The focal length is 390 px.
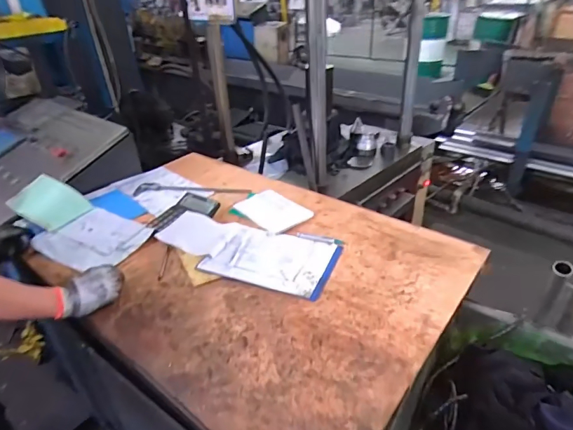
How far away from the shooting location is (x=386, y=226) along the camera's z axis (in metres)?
1.15

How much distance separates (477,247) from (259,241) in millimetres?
579

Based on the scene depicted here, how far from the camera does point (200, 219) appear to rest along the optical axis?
47.58 inches

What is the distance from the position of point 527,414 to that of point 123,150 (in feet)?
4.92

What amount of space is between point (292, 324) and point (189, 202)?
24.66 inches

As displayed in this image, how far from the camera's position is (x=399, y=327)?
0.82 metres

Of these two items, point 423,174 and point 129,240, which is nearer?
point 129,240

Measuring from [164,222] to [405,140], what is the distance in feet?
4.51

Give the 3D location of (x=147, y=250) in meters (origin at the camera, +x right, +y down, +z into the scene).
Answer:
(-0.407, 0.103, 1.153)

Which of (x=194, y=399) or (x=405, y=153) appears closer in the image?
(x=194, y=399)

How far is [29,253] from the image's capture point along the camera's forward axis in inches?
49.20

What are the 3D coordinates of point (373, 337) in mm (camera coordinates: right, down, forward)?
(175, 246, 803)

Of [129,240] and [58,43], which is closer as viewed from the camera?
[129,240]

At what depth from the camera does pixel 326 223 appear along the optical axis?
3.881 ft

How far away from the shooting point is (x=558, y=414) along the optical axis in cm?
69.2

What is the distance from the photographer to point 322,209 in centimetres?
126.5

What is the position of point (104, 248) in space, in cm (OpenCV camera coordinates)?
(-55.6, 10.3, 120.3)

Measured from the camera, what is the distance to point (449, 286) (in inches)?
35.79

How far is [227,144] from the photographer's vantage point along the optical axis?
203.8 cm

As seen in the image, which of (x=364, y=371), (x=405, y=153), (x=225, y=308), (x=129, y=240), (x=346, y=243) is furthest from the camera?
(x=405, y=153)

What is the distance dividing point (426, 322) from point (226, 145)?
1475mm

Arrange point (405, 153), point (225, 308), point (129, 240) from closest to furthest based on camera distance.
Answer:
point (225, 308)
point (129, 240)
point (405, 153)

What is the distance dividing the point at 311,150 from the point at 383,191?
2.048ft
